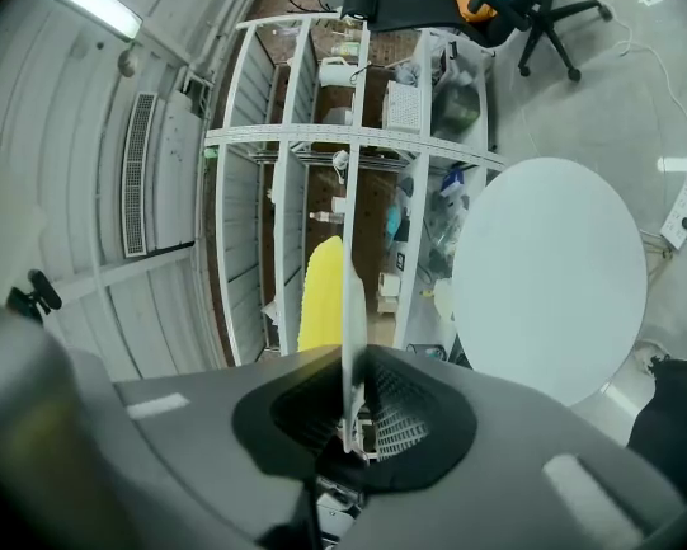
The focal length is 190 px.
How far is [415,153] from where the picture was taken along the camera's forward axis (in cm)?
108.5

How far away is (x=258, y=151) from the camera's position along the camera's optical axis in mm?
1455

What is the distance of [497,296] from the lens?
358 millimetres

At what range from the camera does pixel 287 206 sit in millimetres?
1231

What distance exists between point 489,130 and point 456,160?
1.148 ft

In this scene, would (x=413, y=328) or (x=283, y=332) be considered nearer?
(x=283, y=332)

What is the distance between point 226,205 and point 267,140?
522 millimetres

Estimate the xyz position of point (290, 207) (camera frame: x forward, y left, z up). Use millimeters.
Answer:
(1291, 385, 471)

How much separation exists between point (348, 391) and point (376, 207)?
67.58 inches

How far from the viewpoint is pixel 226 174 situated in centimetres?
107.6

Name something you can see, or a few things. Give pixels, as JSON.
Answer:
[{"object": "plate", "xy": [353, 311]}]

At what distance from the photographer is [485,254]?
38.9 cm

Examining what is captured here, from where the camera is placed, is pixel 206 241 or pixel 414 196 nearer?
pixel 414 196

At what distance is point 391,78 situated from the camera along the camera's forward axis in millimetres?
936

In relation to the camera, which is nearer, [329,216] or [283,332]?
[329,216]

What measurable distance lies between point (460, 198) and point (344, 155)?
88.4 cm

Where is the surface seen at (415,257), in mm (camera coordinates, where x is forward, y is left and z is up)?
(1138, -451, 106)

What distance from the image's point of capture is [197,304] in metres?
1.90
